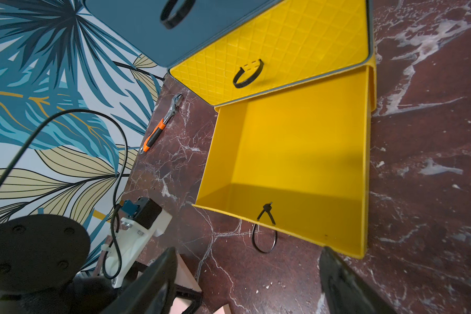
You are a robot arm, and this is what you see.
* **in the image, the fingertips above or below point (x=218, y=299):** above
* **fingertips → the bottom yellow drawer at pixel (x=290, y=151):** 17 cm
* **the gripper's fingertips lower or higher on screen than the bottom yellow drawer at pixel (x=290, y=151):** lower
